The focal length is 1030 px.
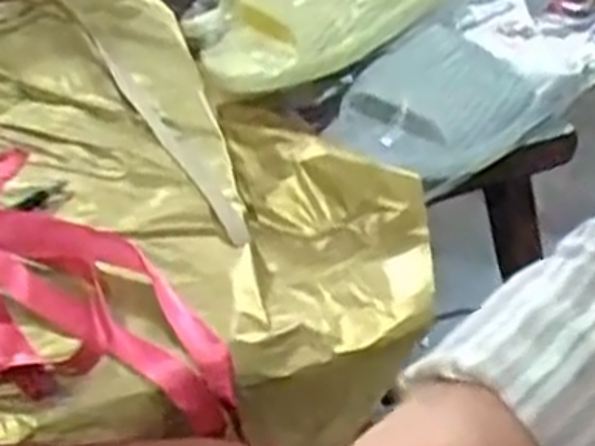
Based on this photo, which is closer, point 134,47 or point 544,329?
point 544,329

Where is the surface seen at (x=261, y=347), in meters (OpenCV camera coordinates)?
(-0.019, 0.065, 0.536)

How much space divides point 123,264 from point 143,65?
0.232 m

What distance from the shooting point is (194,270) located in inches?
22.42

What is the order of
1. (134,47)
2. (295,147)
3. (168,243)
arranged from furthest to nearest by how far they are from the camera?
(134,47) → (295,147) → (168,243)

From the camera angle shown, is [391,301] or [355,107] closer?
[391,301]

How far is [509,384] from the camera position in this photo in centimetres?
32.6

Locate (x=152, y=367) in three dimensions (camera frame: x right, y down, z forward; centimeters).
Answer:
(-7.3, 7.3, 51.1)

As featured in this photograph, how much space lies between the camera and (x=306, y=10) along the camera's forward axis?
753 millimetres

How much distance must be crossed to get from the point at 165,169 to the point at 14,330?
0.164 m

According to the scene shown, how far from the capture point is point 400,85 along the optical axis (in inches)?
29.90

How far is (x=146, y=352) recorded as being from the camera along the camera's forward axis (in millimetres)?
516

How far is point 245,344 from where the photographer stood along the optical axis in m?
0.531

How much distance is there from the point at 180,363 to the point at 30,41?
34.4cm

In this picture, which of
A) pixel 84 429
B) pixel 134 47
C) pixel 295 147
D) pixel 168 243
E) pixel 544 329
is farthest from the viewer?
pixel 134 47

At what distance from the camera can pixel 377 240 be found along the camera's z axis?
663 mm

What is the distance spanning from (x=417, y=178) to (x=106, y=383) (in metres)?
0.282

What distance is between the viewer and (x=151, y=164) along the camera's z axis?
64.1 cm

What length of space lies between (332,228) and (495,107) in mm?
164

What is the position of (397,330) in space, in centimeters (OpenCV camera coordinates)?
(5.9, 6.3, 60.2)

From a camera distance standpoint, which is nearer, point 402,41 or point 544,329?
point 544,329

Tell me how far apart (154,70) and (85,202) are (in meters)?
0.173

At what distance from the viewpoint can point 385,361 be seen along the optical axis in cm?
59.8
